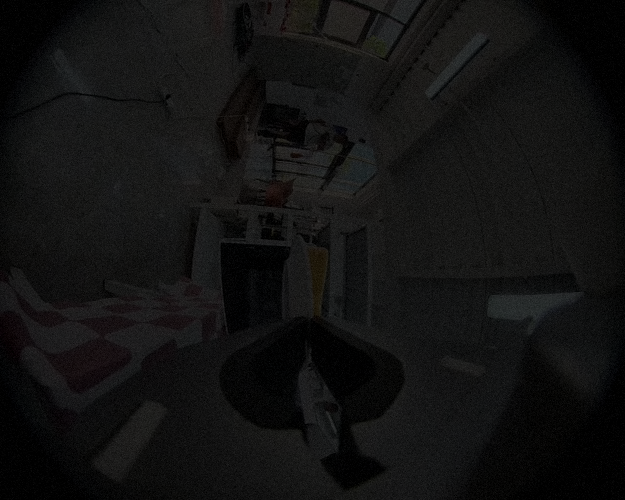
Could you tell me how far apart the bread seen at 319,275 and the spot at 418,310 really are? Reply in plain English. That's roughly 2.47 metres.
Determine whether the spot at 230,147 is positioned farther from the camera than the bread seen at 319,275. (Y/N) Y
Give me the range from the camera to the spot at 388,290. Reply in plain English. Approximately 2.08 metres.
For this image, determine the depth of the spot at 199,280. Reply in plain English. 1.24 metres.
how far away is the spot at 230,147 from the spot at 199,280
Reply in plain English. About 1.80 metres, straight-line.
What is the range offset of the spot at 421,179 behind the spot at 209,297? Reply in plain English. About 1.32 metres.
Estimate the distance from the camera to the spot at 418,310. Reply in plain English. The depth is 1.76 metres.
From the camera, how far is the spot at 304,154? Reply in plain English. Approximately 4.63 metres.
